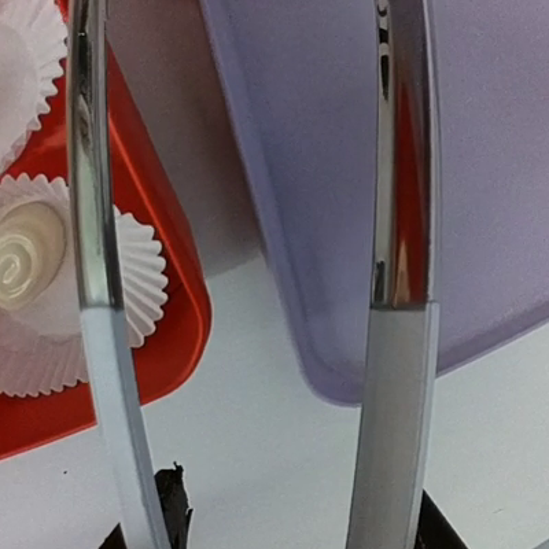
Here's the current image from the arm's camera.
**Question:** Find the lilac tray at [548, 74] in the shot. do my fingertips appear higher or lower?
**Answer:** lower

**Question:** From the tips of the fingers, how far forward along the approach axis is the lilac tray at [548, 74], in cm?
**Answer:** 12.9

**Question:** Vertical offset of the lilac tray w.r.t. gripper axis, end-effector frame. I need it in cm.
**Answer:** up 8.0

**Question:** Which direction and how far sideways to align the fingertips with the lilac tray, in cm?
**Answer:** right 11.9

